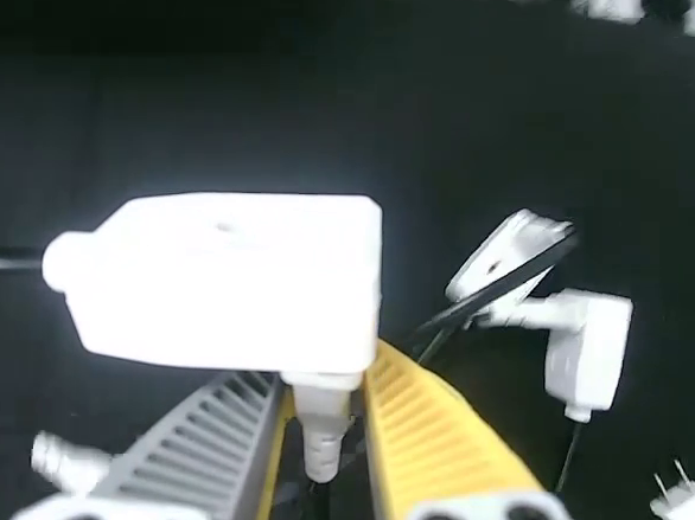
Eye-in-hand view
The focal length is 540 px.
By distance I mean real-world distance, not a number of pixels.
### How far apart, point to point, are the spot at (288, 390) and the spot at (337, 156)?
16.0 cm.

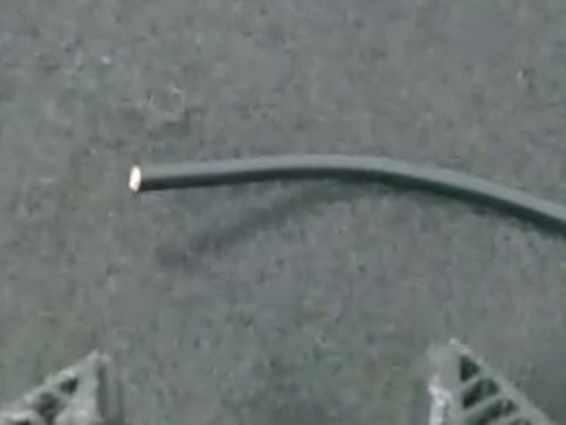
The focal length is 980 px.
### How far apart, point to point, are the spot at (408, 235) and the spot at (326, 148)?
2.4 cm.

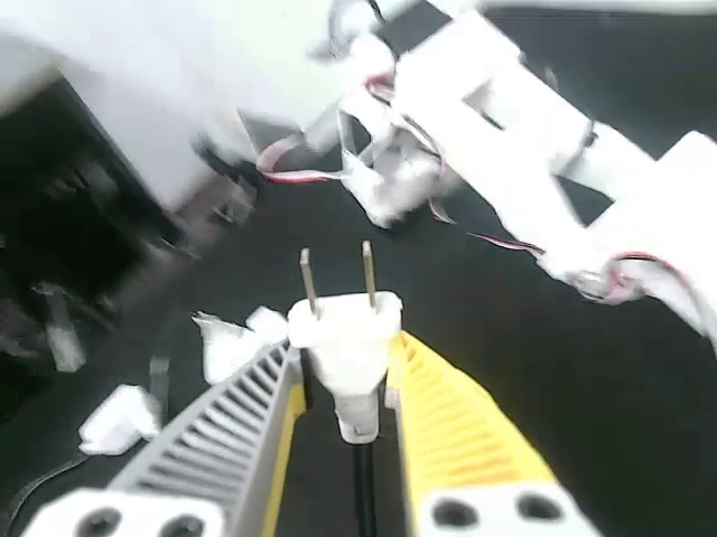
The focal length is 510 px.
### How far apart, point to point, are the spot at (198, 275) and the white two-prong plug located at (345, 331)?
44.2 cm.

